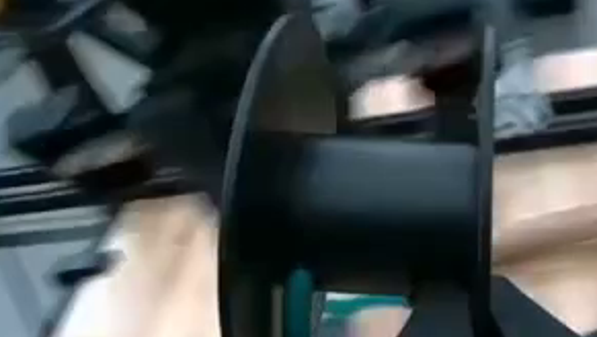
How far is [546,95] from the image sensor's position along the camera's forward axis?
0.66m

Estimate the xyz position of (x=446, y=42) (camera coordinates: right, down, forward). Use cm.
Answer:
(5.2, -4.4, 23.2)

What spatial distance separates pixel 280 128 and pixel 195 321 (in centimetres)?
47.3

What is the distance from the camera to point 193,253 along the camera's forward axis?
0.65 m

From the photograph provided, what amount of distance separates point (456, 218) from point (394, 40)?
133mm

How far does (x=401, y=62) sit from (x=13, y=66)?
140.75 inches

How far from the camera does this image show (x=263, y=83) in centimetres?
12.0

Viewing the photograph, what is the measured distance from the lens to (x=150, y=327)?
22.82 inches

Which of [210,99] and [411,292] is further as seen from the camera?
[210,99]

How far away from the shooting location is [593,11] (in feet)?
8.04

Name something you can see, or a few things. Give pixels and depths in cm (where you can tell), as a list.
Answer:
- round flange (253,218): 11.4 cm
- black spool (364,204): 11.3 cm
- green cord (296,327)
- core (413,225): 10.9 cm

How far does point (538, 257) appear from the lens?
516 millimetres

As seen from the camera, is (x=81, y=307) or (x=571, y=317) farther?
(x=81, y=307)

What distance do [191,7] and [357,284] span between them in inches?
5.83

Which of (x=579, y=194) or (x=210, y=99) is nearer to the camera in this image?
(x=210, y=99)

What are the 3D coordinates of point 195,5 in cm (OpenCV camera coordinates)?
(-3.3, -5.5, 23.4)

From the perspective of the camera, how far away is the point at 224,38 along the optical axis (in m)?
0.25

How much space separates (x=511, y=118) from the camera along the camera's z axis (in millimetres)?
641
